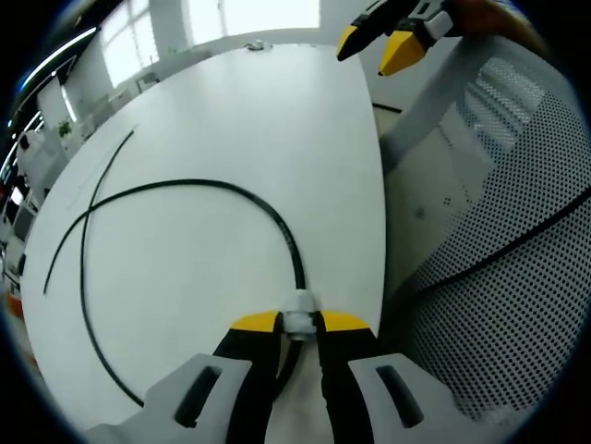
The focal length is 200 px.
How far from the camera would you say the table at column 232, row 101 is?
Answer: 322 mm
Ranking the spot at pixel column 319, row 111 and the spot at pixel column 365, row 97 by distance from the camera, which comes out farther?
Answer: the spot at pixel column 365, row 97
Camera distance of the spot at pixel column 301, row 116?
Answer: 268 mm
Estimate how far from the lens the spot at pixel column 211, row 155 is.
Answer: 219 mm
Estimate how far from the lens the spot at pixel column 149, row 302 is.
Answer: 122 mm
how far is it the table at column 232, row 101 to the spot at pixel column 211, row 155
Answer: 193 mm
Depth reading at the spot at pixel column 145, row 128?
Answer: 311 mm
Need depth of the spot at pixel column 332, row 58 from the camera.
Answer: 633 mm
